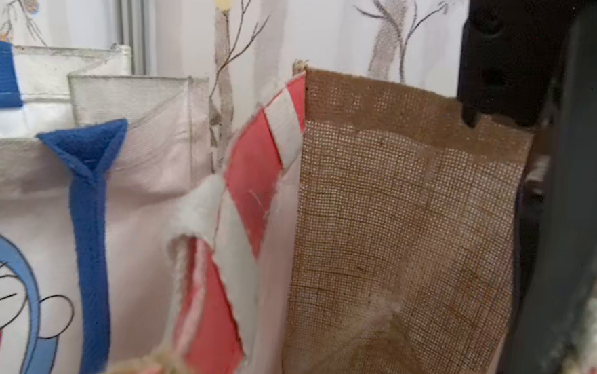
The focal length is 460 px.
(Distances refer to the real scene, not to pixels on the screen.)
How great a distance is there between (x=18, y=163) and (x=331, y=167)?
5.65 inches

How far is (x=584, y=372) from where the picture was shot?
70 mm

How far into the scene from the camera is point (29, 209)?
178mm

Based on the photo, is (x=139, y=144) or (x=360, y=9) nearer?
(x=139, y=144)

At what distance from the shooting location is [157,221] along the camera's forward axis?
9.36 inches

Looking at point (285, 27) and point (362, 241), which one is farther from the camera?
point (285, 27)

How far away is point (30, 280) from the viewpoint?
18.5 cm

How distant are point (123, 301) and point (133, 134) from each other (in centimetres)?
8.1

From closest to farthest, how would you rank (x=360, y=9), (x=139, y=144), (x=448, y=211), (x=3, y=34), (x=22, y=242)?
(x=22, y=242)
(x=139, y=144)
(x=448, y=211)
(x=3, y=34)
(x=360, y=9)

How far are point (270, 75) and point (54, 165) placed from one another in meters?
0.50

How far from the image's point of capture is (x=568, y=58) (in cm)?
8.9

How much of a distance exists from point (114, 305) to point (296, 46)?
1.555ft

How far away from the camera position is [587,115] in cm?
8.2

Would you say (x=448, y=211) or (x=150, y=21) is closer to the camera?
(x=448, y=211)

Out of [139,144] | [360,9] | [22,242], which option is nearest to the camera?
[22,242]

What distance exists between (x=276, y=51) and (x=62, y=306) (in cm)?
49.9

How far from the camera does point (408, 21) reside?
581 millimetres

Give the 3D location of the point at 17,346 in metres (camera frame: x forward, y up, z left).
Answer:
(0.187, -0.065, 0.123)

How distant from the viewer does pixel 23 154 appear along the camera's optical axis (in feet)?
0.54

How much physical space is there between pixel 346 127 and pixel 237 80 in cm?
46.0

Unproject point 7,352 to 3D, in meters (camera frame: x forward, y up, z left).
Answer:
(0.185, -0.067, 0.126)

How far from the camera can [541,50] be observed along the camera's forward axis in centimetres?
10.7

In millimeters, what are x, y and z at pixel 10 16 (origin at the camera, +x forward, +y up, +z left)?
(509, 176, 322)
